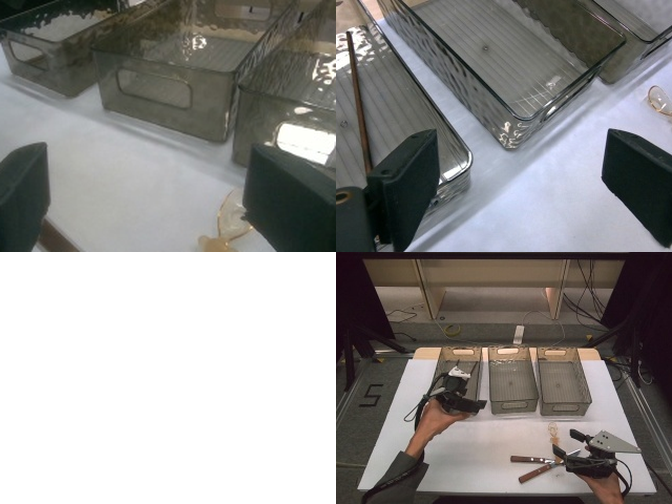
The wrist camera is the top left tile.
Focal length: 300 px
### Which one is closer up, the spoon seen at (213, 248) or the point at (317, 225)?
The closer one is the point at (317, 225).

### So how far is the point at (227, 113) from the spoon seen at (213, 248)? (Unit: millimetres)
Roughly 123 millimetres in a straight line.

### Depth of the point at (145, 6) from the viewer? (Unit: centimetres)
Depth: 44 centimetres.

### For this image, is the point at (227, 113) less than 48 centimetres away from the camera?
yes

